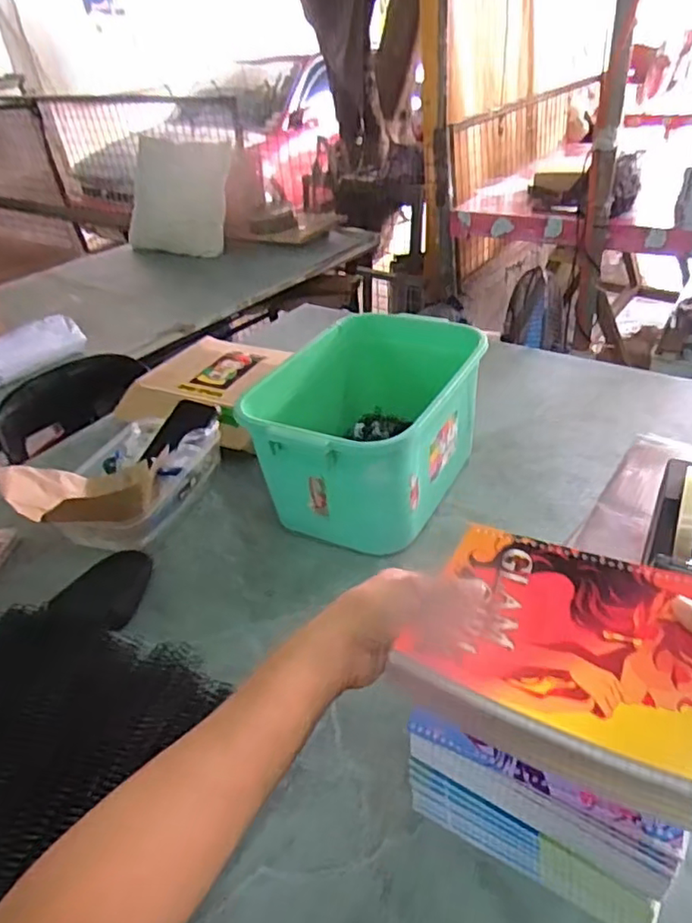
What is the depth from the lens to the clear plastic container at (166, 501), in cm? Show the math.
Opposite edges: (88, 547), (216, 421)
Physical span across the line of sight ≈ 26.1 cm
Span in the image = √((216 - 88)² + (547 - 421)²) = 180 px
Focal length ≈ 610 px
Depth = focal length × physical span / span in the image = 610 × 26.1 / 180 = 88.5 cm
